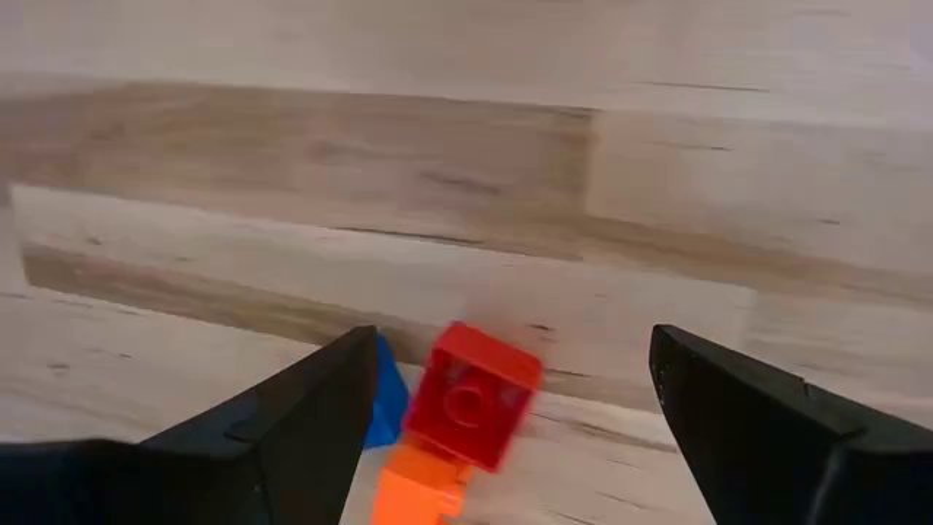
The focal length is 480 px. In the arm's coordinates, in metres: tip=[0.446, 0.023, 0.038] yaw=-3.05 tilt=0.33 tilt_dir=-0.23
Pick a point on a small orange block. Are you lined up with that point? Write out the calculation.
Small orange block: pixel (426, 476)
Where the gripper would land: (550, 291)
Gap right in the picture: about -0.030 m
Gap up in the picture: about -0.053 m
Picture right, in the arm's axes = (cos(yaw), sin(yaw)) = (cos(-3.05), sin(-3.05)) = (-0.996, -0.091)
Picture up, in the arm's axes = (-sin(yaw), cos(yaw)) = (0.091, -0.996)
Move = gap right * picture right + gap up * picture up = -0.030 * (-0.996, -0.091) + (-0.053) * (0.091, -0.996) = (0.025, 0.056) m
Target = tip + move = (0.446, 0.023) + (0.025, 0.056) = (0.471, 0.079) m
Length of the move = sqrt(0.025^2 + 0.056^2) = 0.061 m
Lined up (within 0.02 m)? 0.061 >= 0.02, so no
